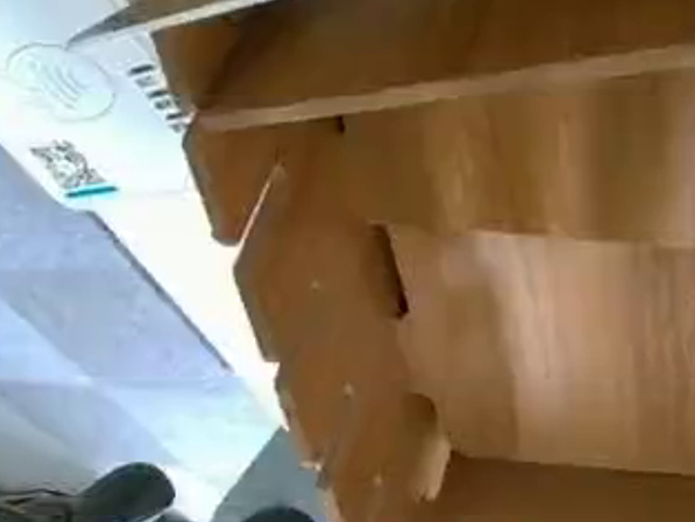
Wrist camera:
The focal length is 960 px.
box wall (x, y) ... (667,192)
